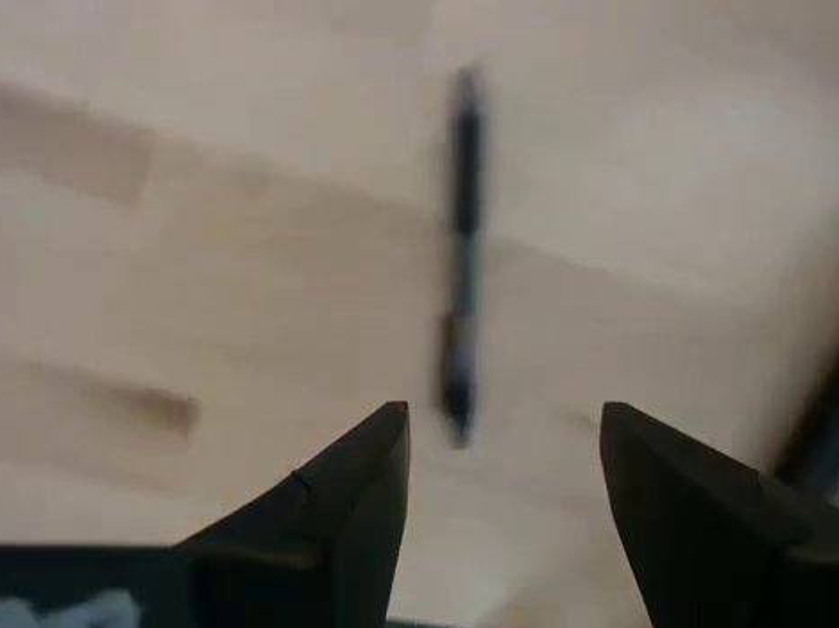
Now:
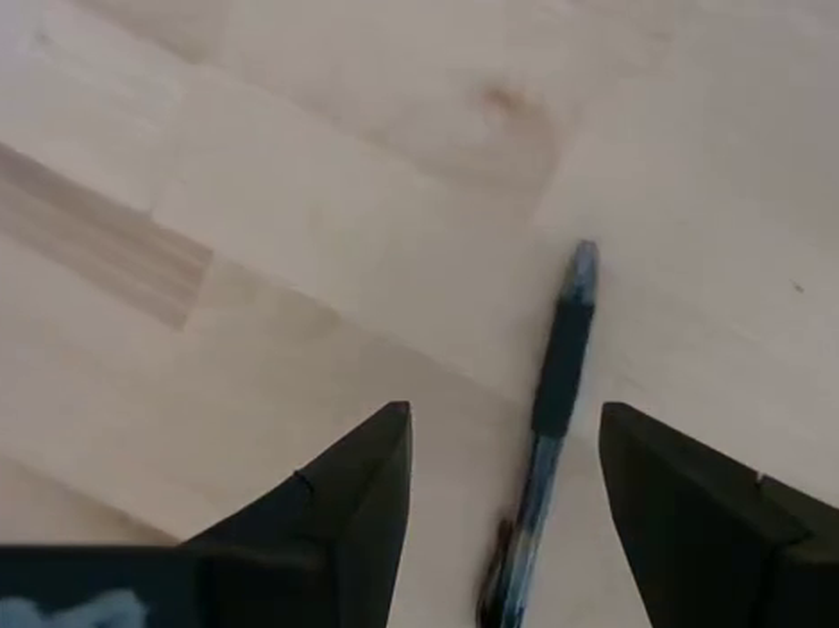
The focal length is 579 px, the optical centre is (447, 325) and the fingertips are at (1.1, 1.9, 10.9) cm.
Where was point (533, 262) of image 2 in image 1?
[428, 92]
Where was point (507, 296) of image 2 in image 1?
[411, 126]
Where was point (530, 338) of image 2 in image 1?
[438, 158]
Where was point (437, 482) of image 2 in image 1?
[383, 298]
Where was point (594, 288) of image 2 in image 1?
[481, 106]
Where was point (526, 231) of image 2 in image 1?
[417, 67]
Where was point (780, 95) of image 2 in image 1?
out of view
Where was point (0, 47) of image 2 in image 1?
out of view
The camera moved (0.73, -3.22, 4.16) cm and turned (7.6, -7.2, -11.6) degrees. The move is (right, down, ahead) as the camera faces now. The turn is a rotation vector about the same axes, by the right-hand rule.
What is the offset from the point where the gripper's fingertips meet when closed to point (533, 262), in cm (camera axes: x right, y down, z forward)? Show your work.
Match in image 1: (428, 92)
Lens distortion: small
Without the rotation = (428, 92) rotated by (-7.6, 7.2, 11.6) degrees = (538, 183)
Parallax in y = 183 − 262 = -79 px
Pixels from centre = 183 − 325 = -142 px
Depth = (focal length × move down − pixels from centre × move ahead) / parallax = (579 × (-3.22) − (-142) × 4.16) / (-79) = (-1864.38 − (-590.72)) / (-79) = -1273.66 / (-79) = 16.1 cm
Right of the camera = (x − centre x) × depth / focal length = (533 − 447) × 16.1 / 579 = 2.4 cm
Down from the camera = (y − centre y) × depth / focal length = (262 − 325) × 16.1 / 579 = -1.8 cm
From the fingertips = (right, down, depth) − fingertips = (2.4, -1.8, 16.1) − (1.1, 1.9, 10.9) = (1.3, -3.7, 5.2) cm
If I closed now, would that point be between the fingertips? no
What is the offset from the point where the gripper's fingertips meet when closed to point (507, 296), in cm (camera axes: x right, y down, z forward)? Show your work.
Match in image 1: (411, 126)
Lens distortion: small
Without the rotation = (411, 126) rotated by (-7.6, 7.2, 11.6) degrees = (515, 212)
Parallax in y = 212 − 296 = -84 px
Pixels from centre = 212 − 325 = -113 px
Depth = (focal length × move down − pixels from centre × move ahead) / parallax = (579 × (-3.22) − (-113) × 4.16) / (-84) = (-1864.38 − (-470.08)) / (-84) = -1394.3 / (-84) = 16.6 cm
Right of the camera = (x − centre x) × depth / focal length = (507 − 447) × 16.6 / 579 = 1.7 cm
Down from the camera = (y − centre y) × depth / focal length = (296 − 325) × 16.6 / 579 = -0.8 cm
From the fingertips = (right, down, depth) − fingertips = (1.7, -0.8, 16.6) − (1.1, 1.9, 10.9) = (0.6, -2.7, 5.7) cm
If I closed now, would that point be between the fingertips? no
